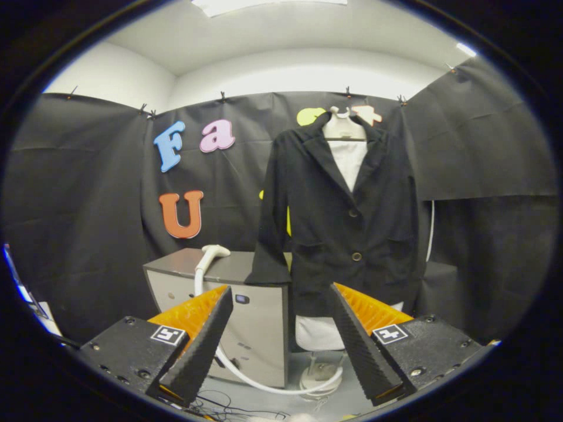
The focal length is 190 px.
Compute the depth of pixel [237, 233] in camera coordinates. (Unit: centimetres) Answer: 92.7 centimeters
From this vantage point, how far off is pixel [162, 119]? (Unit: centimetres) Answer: 90.5 centimeters
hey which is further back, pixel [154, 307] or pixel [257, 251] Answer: pixel [154, 307]
